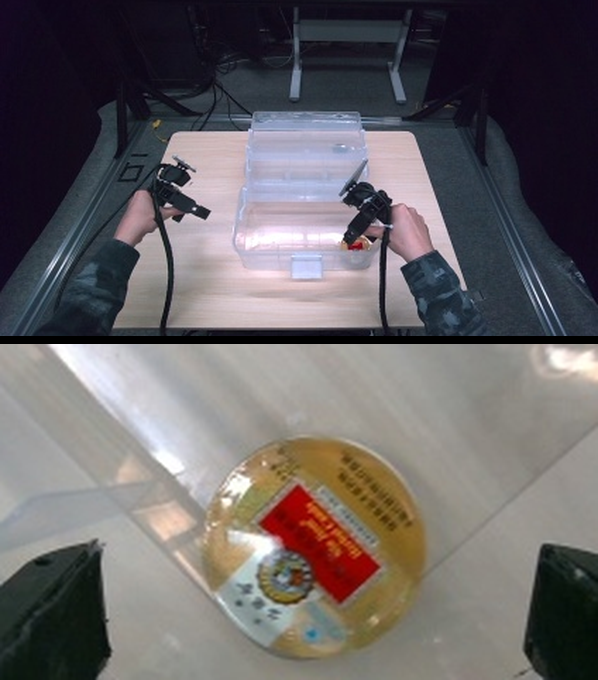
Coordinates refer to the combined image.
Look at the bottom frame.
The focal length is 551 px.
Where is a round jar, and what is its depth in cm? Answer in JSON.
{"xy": [311, 542], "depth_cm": 16.6}
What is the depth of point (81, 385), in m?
0.194
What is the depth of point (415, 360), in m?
0.185
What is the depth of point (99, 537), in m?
0.202
